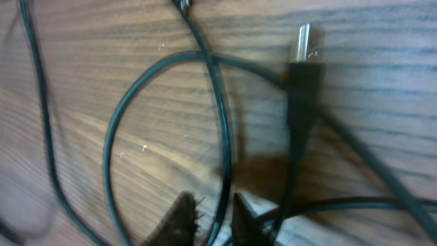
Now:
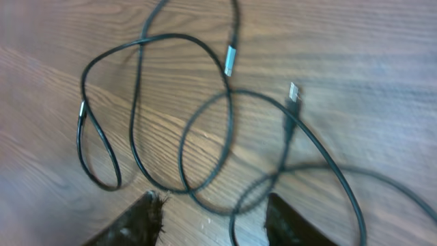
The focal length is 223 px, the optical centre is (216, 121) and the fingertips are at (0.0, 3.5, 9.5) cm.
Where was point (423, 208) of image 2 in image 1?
out of view
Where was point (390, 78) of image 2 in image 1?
out of view
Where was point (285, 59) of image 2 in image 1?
out of view
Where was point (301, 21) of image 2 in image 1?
out of view
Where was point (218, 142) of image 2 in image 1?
[167, 156]
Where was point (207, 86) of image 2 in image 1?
[137, 53]
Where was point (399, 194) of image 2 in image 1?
out of view
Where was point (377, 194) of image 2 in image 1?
out of view
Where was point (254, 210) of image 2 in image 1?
out of view
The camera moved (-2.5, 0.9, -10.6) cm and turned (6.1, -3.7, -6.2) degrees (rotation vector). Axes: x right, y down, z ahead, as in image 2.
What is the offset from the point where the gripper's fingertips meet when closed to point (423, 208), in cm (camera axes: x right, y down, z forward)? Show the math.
Same point in image 1: out of view, so can't triangulate
Depth ≈ 15.4 cm
Right of the camera = (x − centre x) × depth ÷ focal length = (423 − 216) × 15.4 ÷ 223 = 14.3 cm
Down from the camera = (y − centre y) × depth ÷ focal length = (208 − 121) × 15.4 ÷ 223 = 6.0 cm
From the fingertips = (right, down, depth) − fingertips = (14.3, 6.0, 15.4) − (0.0, 3.5, 9.5) = (14.3, 2.5, 5.9) cm
Between the fingers? no
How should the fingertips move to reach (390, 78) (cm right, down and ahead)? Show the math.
Same point in image 1: out of view, so can't triangulate
Depth ≈ 16.8 cm
Right of the camera ≈ 13.4 cm
Down from the camera ≈ -3.3 cm
From the fingertips = (right, down, depth) − fingertips = (13.4, -3.3, 16.8) − (0.0, 3.5, 9.5) = (13.4, -6.8, 7.3) cm
Between the fingers? no
